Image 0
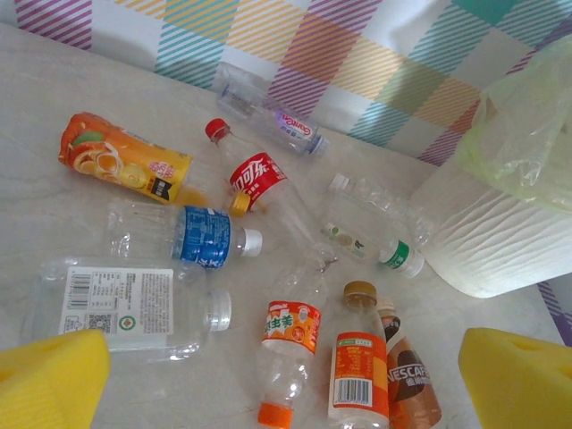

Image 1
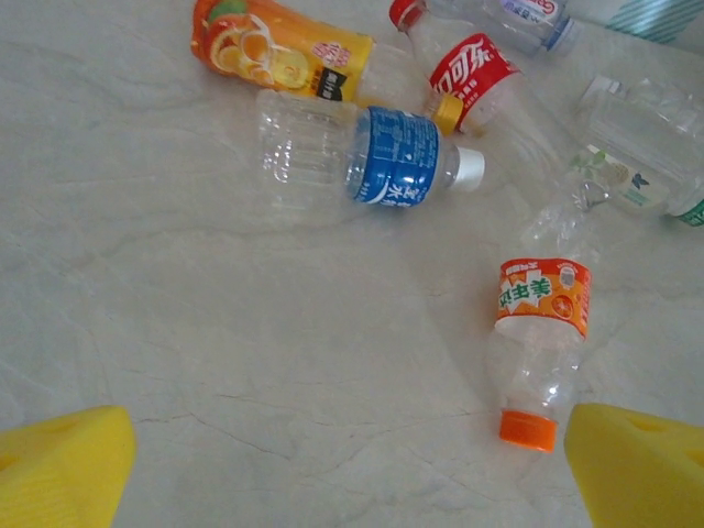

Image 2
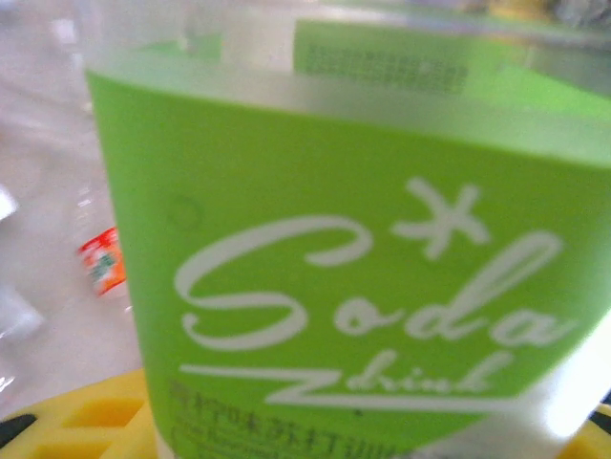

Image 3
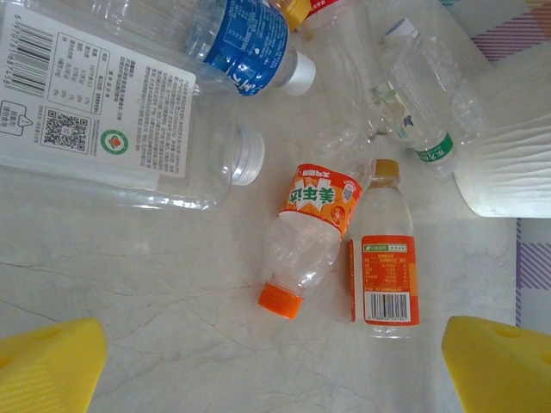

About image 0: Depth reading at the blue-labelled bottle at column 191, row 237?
Approximately 33.9 centimeters.
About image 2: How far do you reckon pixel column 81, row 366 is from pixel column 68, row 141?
Approximately 20.5 centimeters.
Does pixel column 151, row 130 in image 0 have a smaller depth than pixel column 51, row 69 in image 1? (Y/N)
N.
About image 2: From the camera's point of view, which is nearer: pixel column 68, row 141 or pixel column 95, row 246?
Pixel column 95, row 246.
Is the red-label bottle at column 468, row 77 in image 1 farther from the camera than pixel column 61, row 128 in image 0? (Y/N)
N.
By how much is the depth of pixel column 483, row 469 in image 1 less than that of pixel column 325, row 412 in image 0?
10.5 centimeters.
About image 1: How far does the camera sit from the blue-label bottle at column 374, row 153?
Approximately 27.0 centimeters.
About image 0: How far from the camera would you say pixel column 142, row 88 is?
Approximately 49.7 centimeters.
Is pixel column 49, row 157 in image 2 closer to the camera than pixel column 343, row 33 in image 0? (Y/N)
Y.
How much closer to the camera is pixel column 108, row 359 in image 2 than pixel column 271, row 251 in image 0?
15.2 centimeters.
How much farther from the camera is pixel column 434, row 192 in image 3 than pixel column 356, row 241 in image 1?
13.7 centimeters.
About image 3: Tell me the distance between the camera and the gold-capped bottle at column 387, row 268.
Approximately 28.4 centimeters.
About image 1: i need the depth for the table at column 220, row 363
Approximately 25.3 centimeters.
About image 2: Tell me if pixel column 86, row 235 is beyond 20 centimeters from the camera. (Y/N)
Y.
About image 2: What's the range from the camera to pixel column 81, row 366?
Approximately 28.1 centimeters.
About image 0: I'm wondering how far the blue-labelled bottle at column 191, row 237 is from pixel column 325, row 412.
Approximately 22.9 centimeters.
